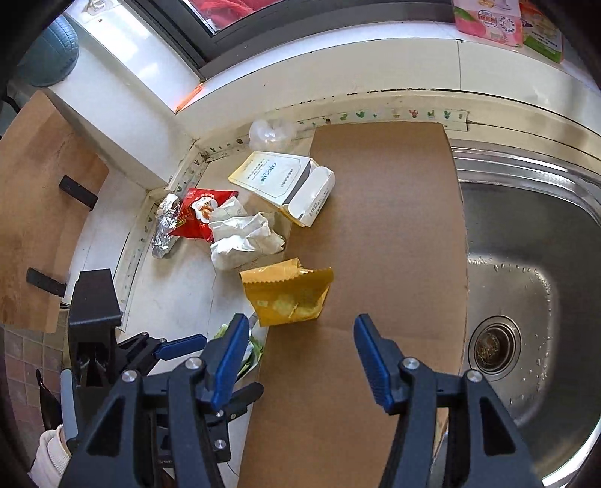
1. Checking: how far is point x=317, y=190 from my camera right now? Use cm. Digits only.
17.8
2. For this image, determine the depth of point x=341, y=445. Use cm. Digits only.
13.5
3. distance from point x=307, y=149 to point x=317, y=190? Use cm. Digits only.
13.7
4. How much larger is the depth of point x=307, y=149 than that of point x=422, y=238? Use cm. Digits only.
10.8
